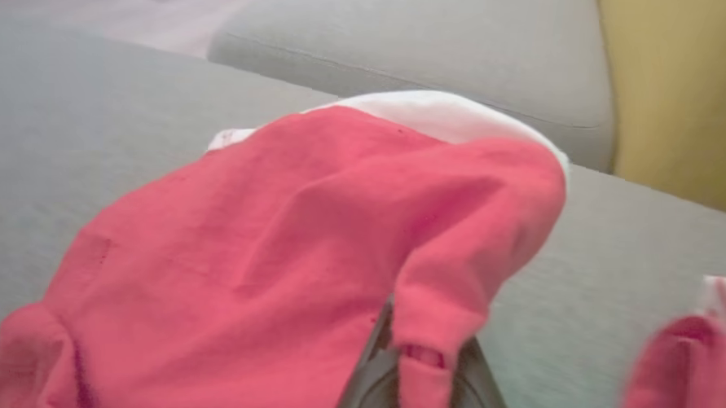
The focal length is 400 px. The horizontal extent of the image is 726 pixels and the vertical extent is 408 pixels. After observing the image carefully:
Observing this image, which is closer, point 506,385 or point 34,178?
point 506,385

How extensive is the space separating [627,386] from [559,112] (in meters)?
0.39

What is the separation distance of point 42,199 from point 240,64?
383 millimetres

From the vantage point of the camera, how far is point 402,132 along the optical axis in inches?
4.97

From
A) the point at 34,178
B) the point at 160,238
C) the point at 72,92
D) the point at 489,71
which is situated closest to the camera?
the point at 160,238

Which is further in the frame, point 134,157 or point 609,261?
point 134,157

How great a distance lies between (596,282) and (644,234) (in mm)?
78

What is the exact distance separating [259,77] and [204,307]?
30.6cm

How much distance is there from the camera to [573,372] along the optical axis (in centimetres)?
15.3

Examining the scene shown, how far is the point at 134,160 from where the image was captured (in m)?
0.26

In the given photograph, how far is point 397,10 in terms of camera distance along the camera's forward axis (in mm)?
601

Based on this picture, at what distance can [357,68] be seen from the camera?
20.57 inches

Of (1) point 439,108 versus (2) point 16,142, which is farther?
(2) point 16,142

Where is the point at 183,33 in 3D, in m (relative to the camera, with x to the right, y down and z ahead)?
(-0.575, -0.546, 1.478)

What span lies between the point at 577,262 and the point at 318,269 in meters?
0.17

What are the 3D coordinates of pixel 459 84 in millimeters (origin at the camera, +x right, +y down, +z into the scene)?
(116, -141, 492)

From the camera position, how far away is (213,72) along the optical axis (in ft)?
1.25

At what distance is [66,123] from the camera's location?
0.28 m

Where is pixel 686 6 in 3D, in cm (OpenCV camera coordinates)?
(36.2, -22.5, 43.4)

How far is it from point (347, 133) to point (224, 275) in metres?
0.06

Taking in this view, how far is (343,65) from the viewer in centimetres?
52.7

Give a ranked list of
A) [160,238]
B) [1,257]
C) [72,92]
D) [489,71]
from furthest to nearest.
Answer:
[489,71] > [72,92] > [1,257] > [160,238]

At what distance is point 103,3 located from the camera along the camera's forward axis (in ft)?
5.41
